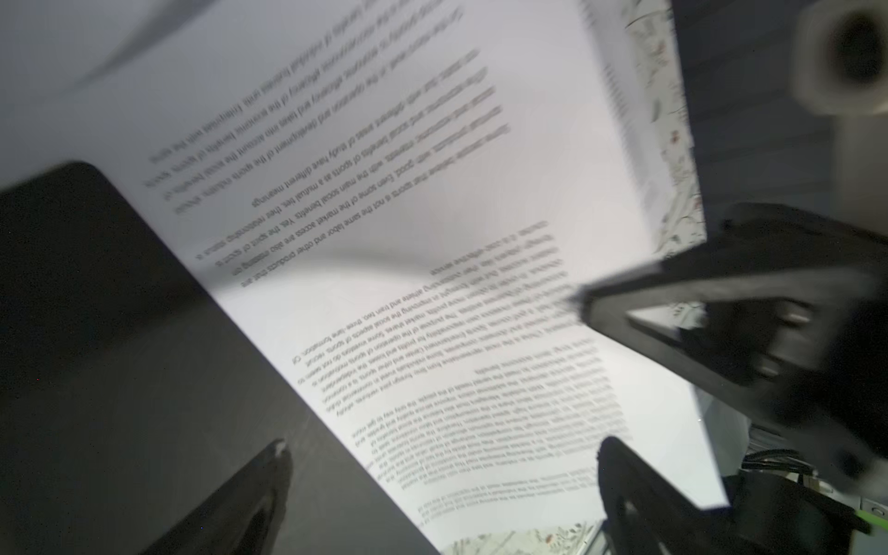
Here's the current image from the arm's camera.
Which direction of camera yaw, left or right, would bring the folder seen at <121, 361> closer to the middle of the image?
Left
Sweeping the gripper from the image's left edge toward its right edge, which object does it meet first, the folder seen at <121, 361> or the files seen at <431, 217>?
The folder
